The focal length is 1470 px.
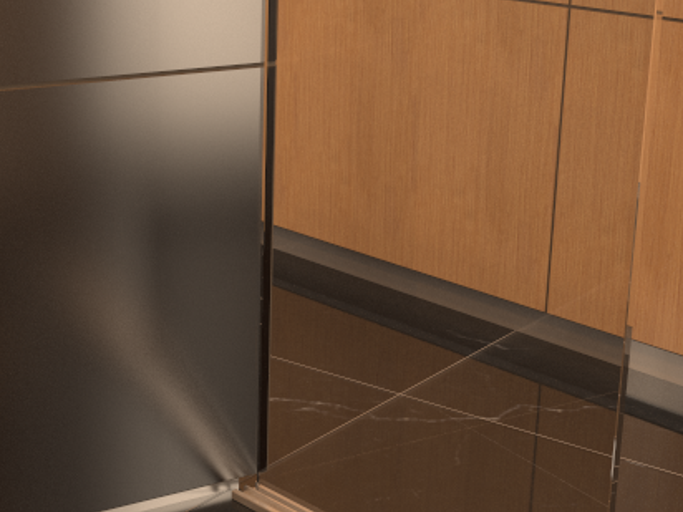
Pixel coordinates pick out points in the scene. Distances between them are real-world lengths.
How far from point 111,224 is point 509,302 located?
2.54 ft

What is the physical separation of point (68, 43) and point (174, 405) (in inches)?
30.8

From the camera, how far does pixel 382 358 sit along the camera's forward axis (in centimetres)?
279

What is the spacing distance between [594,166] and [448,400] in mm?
555

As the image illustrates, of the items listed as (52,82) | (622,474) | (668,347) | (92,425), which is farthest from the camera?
(668,347)

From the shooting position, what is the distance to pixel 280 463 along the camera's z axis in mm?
3061

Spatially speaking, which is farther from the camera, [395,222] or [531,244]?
[395,222]

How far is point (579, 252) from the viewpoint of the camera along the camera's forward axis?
7.91 feet

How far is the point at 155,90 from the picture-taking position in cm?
275

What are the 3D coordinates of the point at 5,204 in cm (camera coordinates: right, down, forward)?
(-61, -9, 264)

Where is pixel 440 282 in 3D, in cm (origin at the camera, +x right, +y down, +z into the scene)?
(17, 5, 264)

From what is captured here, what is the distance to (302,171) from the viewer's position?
285cm

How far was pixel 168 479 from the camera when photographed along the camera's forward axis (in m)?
3.01

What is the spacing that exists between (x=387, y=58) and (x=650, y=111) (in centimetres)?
54

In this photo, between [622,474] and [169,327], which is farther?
[622,474]

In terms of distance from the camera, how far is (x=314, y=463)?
2.98 metres

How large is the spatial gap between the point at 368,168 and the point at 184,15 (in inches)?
17.8

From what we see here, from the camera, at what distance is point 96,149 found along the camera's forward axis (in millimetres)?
2717

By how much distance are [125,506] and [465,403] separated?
81cm

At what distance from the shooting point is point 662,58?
144 inches

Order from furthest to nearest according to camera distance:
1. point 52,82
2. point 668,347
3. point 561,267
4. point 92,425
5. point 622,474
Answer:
point 668,347 > point 622,474 > point 92,425 > point 52,82 > point 561,267

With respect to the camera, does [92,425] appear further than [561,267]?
Yes

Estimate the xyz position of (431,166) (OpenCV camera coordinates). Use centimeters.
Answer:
(16, -16, 260)
